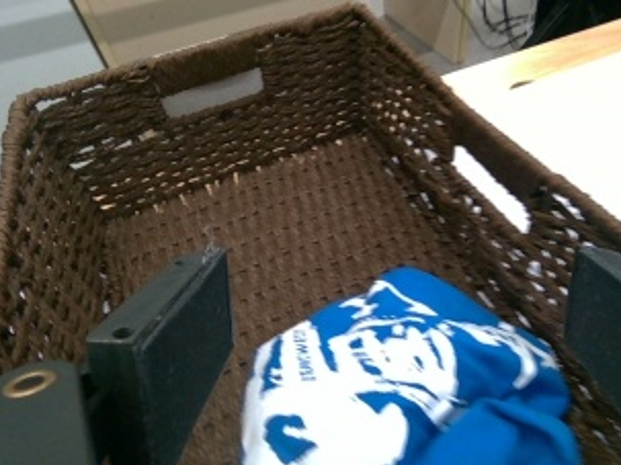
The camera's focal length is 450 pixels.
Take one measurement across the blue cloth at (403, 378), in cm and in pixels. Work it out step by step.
Physical size ≈ 16.5 cm
Opposite edges: (251, 378), (562, 378)
Size in pixels = 562 - 251 = 311 px
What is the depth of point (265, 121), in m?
0.389
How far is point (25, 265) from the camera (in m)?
0.222
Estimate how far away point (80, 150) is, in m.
0.335
